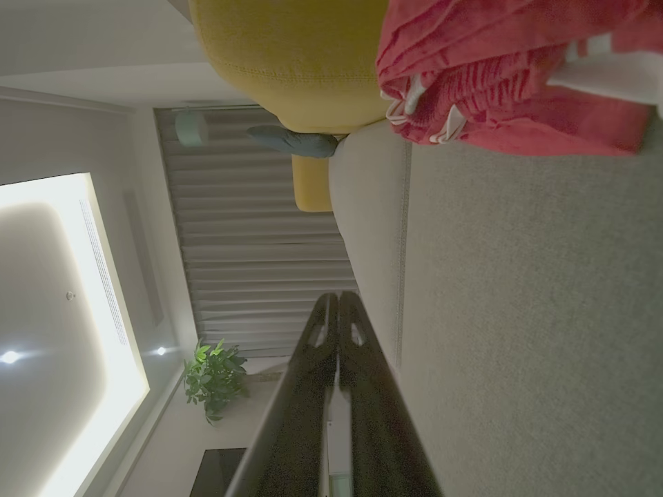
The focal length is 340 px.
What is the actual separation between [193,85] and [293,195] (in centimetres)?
166.3

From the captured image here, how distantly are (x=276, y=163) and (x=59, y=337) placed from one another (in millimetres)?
2517

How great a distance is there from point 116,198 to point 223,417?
2.445 metres

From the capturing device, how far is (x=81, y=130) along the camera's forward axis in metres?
2.907

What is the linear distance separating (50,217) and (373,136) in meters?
2.733

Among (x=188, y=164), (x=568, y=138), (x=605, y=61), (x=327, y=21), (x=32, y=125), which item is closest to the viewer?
(x=605, y=61)

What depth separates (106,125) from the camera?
3.249 metres

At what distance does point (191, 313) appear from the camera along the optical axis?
4.185 m

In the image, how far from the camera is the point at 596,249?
0.137 metres

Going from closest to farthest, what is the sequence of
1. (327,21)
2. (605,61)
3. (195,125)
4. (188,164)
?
1. (605,61)
2. (327,21)
3. (195,125)
4. (188,164)

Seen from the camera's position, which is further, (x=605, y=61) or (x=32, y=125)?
(x=32, y=125)

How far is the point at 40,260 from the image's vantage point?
2392 mm

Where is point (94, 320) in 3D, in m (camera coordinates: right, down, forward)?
(-2.072, 0.630, 2.918)

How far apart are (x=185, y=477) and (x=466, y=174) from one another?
3.499m

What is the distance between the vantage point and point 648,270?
0.381 feet

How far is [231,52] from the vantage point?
1.682 ft

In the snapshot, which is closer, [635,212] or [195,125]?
[635,212]

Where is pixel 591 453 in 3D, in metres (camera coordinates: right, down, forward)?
(0.116, 0.091, 0.139)

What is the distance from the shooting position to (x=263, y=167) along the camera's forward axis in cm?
380.1

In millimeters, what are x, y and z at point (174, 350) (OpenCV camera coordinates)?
(-2013, 1307, 4279)

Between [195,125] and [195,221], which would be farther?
[195,221]

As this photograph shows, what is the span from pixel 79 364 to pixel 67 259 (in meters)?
0.861

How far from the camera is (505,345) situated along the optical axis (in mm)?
198
